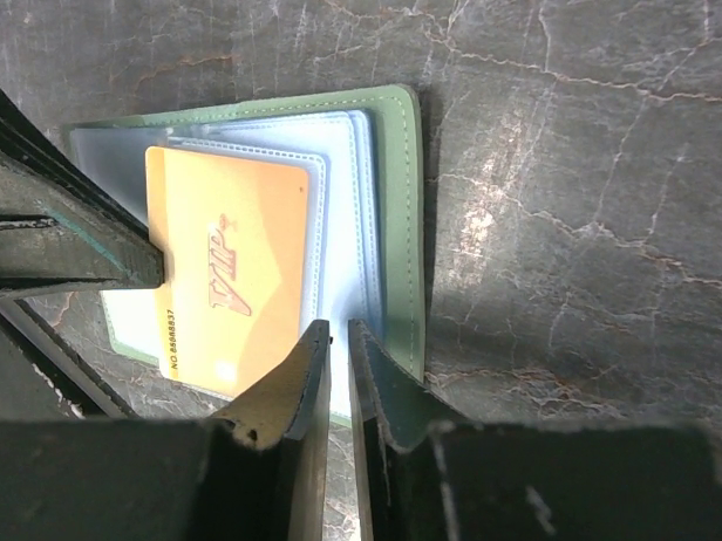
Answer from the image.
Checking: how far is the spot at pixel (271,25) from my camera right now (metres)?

0.163 metres.

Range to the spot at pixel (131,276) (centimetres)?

It's roughly 16.3 centimetres from the lens.

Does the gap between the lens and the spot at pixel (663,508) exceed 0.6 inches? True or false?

true

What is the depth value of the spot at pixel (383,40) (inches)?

Close to 5.6 inches.

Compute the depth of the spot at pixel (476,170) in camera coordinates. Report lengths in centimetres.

Approximately 13.2 centimetres.

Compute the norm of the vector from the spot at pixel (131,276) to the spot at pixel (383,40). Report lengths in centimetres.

Estimated: 10.7 centimetres.

